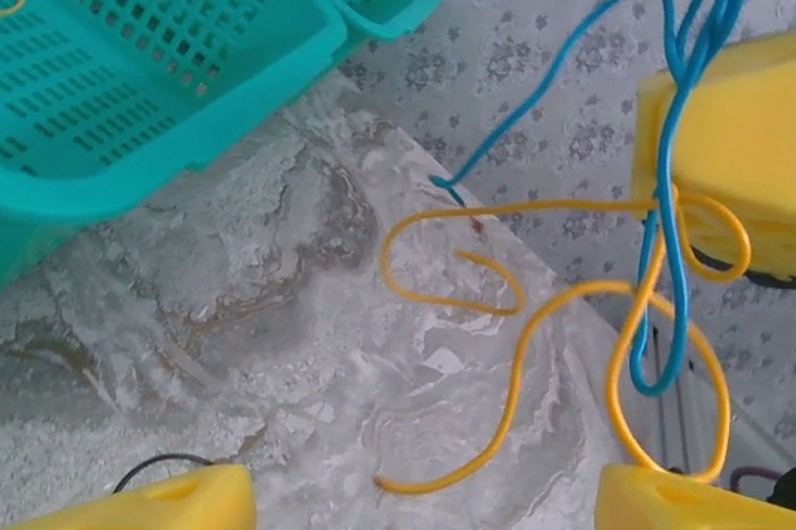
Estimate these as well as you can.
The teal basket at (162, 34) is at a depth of 0.34 meters.
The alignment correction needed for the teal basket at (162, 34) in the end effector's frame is 0.16 meters left and 0.05 meters up.
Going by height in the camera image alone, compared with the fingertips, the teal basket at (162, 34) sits higher.
